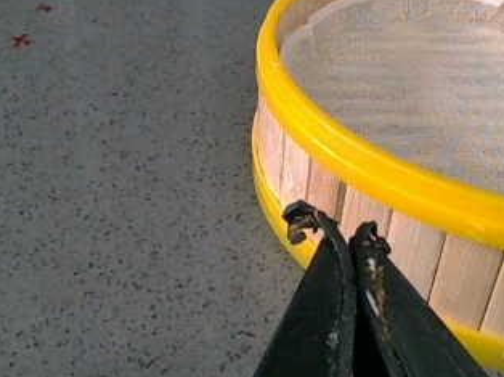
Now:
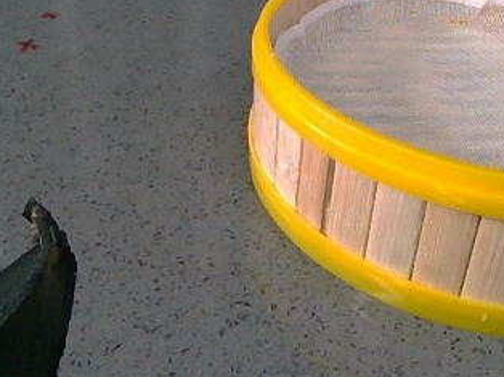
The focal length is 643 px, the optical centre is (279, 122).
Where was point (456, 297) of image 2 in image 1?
[475, 332]
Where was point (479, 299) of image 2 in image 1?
[500, 334]
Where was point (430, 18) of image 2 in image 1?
[445, 17]
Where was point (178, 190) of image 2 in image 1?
[177, 203]
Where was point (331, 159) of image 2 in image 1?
[342, 182]
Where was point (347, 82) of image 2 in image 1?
[357, 88]
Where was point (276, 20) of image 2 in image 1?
[283, 20]
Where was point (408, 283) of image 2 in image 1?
hidden
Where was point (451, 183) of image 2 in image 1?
[475, 215]
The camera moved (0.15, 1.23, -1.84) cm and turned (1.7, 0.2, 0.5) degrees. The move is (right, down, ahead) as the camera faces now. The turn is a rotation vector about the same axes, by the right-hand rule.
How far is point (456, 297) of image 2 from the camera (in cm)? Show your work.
Same point in image 1: (475, 332)
Lens distortion: small
Without the rotation = (475, 332) rotated by (-1.7, -0.2, -0.5) degrees = (476, 351)
Parallax in y = 351 - 297 = 54 px
Pixels from centre = 351 - 122 = 229 px
Depth = (focal length * move down - pixels from centre * move ahead) / parallax = (643 * 1.23 - 229 * (-1.84)) / 54 = (790.89 - (-421.36)) / 54 = 1212.25 / 54 = 22.4 cm
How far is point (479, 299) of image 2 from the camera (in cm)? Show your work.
Same point in image 1: (500, 334)
Lens distortion: small
Without the rotation = (500, 334) rotated by (-1.7, -0.2, -0.5) degrees = (502, 353)
Parallax in y = 353 - 299 = 54 px
Pixels from centre = 353 - 122 = 231 px
Depth = (focal length * move down - pixels from centre * move ahead) / parallax = (643 * 1.23 - 231 * (-1.84)) / 54 = (790.89 - (-425.04)) / 54 = 1215.93 / 54 = 22.5 cm
